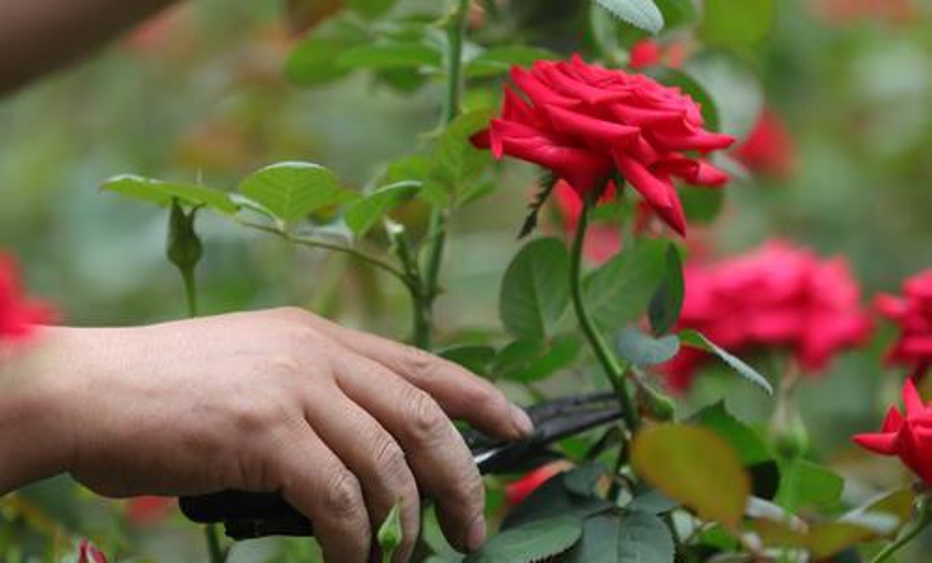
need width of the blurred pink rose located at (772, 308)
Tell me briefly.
Somewhere near 3.7 inches.

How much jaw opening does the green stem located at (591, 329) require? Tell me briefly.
About 0.2 inches.

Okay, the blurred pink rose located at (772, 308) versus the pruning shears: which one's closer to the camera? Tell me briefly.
It looks like the pruning shears is nearer.

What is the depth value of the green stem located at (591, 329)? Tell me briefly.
Roughly 37.2 inches from the viewpoint.

